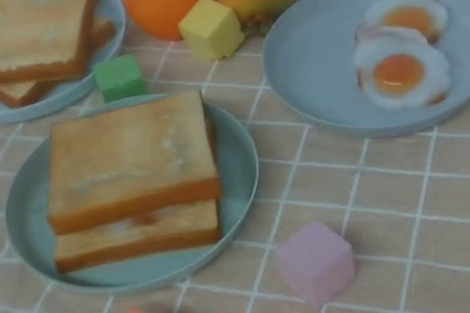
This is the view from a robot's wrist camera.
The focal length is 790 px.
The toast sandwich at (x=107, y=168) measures 11.6 centimeters across.
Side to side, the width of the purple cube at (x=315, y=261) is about 4.5 centimeters.
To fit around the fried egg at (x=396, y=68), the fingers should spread 7.1 centimeters.
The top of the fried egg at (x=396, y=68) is 2.0 centimeters above the work surface.
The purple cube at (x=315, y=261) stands 3.7 centimeters high.
